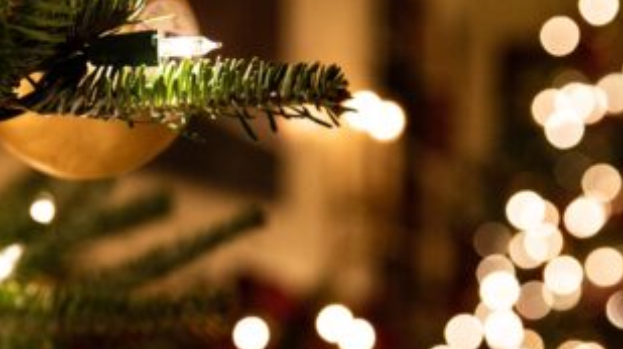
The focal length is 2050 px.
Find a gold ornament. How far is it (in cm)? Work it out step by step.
Position in the image: (101, 134)
Edges: (49, 174), (192, 7)
Apparent size = √((192 - 49)² + (174 - 7)²) = 220 px
Physical size ≈ 8.2 cm
Depth = focal length · physical size / apparent size = 2050 · 8.2 / 220 = 76.4 cm
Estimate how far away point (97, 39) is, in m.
0.612
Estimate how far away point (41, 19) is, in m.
0.565
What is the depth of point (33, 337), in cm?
88.0
